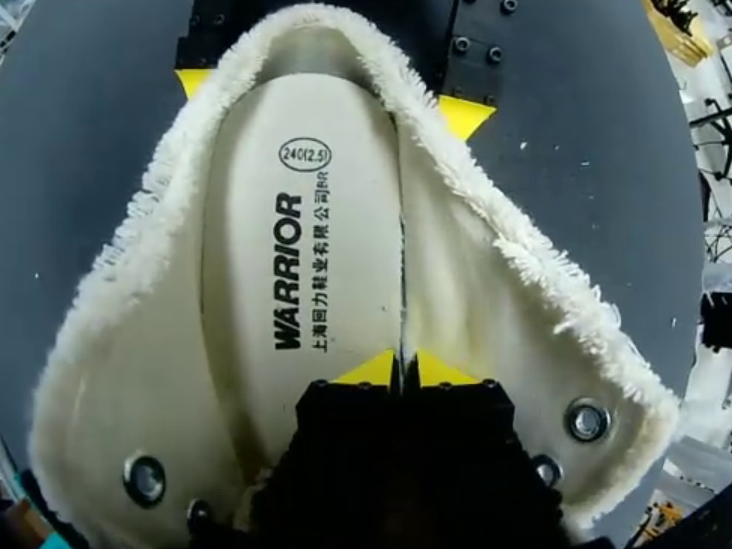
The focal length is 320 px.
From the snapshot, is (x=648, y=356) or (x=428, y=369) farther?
(x=648, y=356)

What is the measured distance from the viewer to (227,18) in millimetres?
78

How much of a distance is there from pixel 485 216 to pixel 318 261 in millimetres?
53

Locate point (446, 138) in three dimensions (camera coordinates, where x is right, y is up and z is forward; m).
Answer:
(0.021, 0.036, 0.078)

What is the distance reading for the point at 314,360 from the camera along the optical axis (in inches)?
4.12

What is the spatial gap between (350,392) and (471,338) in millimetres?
41

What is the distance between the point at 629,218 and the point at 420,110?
0.145 m

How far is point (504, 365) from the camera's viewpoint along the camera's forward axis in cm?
8.2

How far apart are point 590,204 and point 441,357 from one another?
11.0 centimetres

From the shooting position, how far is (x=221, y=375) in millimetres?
92

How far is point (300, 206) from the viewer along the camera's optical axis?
0.322 ft

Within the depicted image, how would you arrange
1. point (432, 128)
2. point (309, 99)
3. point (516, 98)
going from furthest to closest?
point (516, 98), point (309, 99), point (432, 128)

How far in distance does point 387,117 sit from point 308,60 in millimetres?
36

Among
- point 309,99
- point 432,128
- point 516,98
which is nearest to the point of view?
point 432,128

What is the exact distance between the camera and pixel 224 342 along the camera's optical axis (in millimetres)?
95

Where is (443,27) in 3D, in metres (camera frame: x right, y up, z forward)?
(0.034, 0.121, 0.118)

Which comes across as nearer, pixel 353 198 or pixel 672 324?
pixel 353 198

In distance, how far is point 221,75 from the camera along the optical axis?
70mm

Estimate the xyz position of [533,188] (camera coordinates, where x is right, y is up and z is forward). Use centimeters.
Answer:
(7.5, 3.8, 12.6)

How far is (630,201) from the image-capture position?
131 mm

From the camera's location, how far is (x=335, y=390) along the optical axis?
0.082 meters

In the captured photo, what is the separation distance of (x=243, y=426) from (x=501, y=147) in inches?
5.97

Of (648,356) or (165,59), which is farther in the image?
(648,356)
